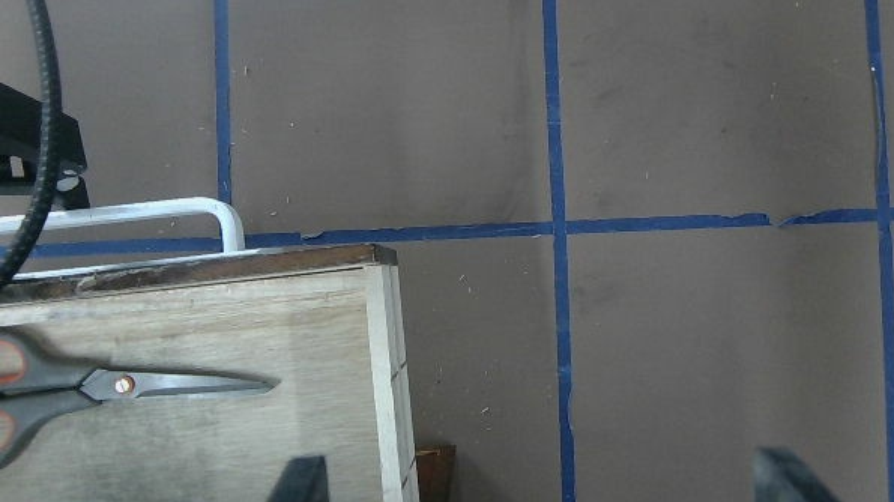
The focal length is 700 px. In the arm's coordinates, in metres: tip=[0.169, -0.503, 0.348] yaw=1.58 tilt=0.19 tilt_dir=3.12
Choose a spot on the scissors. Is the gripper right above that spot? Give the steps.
Scissors: at (45, 387)
Where the gripper would land: (503, 337)
Error right in the picture ≈ -0.214 m
Error up in the picture ≈ -0.001 m
Picture right, in the arm's axes = (cos(yaw), sin(yaw)) = (cos(1.58), sin(1.58)) = (-0.009, 1.000)
Picture up, in the arm's axes = (-sin(yaw), cos(yaw)) = (-1.000, -0.009)
Move = error right × picture right + error up × picture up = -0.214 × (-0.009, 1.000) + (-0.001) × (-1.000, -0.009) = (0.003, -0.214) m
Target = tip + move = (0.169, -0.503) + (0.003, -0.214) = (0.172, -0.717) m
Distance to move = √(0.003² + (-0.214)²) = 0.214 m
Lined up (within 0.02 m)? 0.214 ≥ 0.02, so no
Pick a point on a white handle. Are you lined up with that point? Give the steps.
White handle: at (229, 221)
Where the gripper would land: (503, 337)
Error right in the picture ≈ -0.165 m
Error up in the picture ≈ 0.082 m
Picture right, in the arm's axes = (cos(yaw), sin(yaw)) = (cos(1.58), sin(1.58)) = (-0.009, 1.000)
Picture up, in the arm's axes = (-sin(yaw), cos(yaw)) = (-1.000, -0.009)
Move = error right × picture right + error up × picture up = -0.165 × (-0.009, 1.000) + 0.082 × (-1.000, -0.009) = (-0.081, -0.166) m
Target = tip + move = (0.169, -0.503) + (-0.081, -0.166) = (0.088, -0.669) m
Distance to move = √((-0.081)² + (-0.166)²) = 0.185 m
Lined up (within 0.02 m)? 0.185 ≥ 0.02, so no
